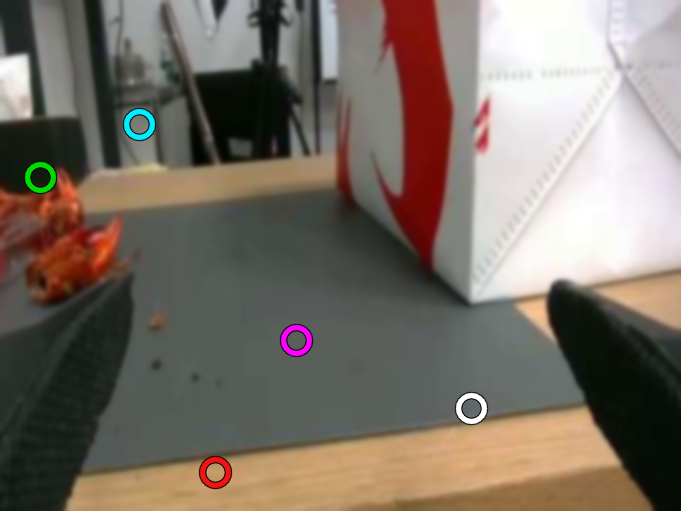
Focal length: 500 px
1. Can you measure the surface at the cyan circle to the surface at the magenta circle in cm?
169.6
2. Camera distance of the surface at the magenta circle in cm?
26.6
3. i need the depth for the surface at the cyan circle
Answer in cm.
175.9
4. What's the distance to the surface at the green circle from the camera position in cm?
66.1
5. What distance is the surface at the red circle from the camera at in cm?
18.2
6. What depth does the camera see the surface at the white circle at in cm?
20.9
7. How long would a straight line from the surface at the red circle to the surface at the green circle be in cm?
62.2
